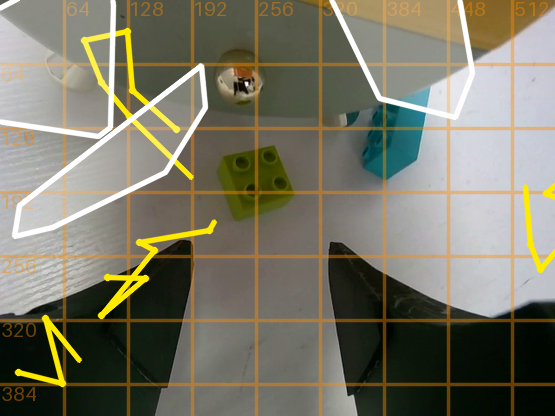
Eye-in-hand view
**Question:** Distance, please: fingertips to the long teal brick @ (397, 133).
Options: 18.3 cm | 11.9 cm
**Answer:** 11.9 cm

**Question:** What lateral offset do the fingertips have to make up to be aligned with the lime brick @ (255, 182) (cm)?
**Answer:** 0.3 cm left.

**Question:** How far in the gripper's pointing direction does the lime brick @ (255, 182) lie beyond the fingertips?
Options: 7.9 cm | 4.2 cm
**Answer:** 4.2 cm

